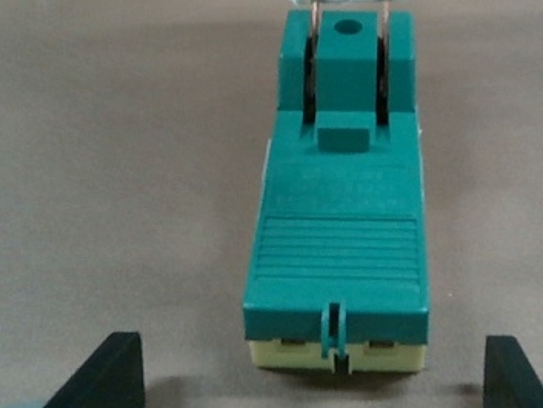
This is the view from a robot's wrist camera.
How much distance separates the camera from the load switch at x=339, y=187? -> 0.160 meters
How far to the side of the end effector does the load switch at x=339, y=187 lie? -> 0.007 meters to the right
